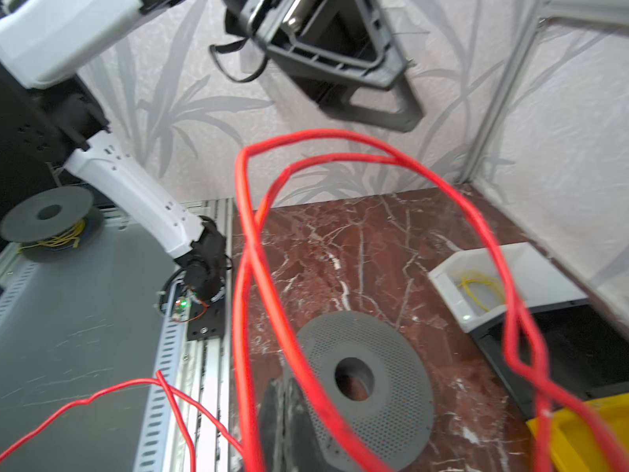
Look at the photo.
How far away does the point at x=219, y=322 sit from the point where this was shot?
0.482 meters

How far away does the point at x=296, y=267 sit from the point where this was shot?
0.599 meters

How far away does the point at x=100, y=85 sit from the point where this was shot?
0.526 meters

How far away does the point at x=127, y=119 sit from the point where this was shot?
0.580 meters

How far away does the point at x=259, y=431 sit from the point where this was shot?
0.067 meters

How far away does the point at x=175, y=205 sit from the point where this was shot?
0.404 meters

